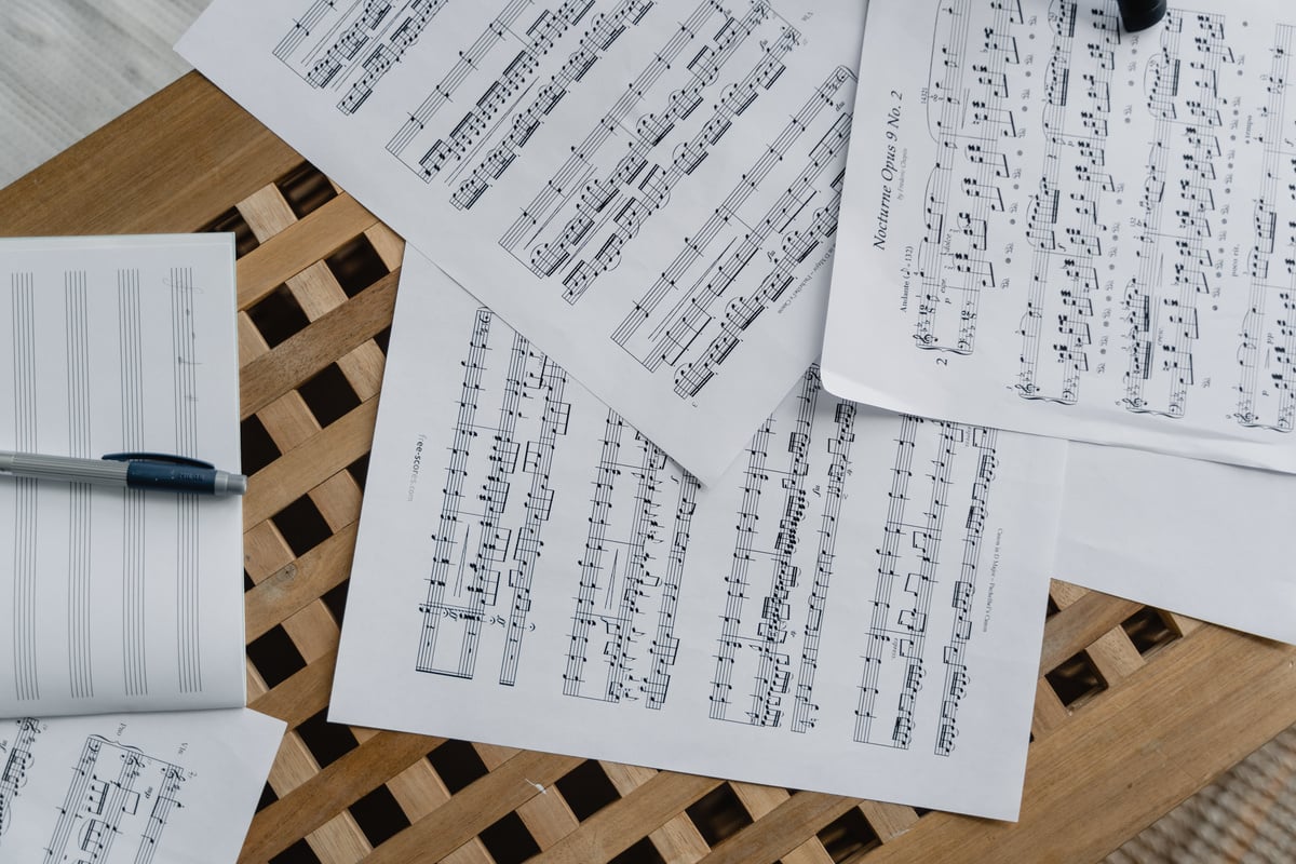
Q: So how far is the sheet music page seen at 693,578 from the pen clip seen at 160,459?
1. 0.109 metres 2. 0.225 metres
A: 2
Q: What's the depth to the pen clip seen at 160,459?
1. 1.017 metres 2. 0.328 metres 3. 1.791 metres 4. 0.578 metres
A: 4
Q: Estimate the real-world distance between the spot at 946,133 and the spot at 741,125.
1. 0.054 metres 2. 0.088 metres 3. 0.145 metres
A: 2
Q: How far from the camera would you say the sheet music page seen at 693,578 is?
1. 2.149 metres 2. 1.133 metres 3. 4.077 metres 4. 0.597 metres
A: 4
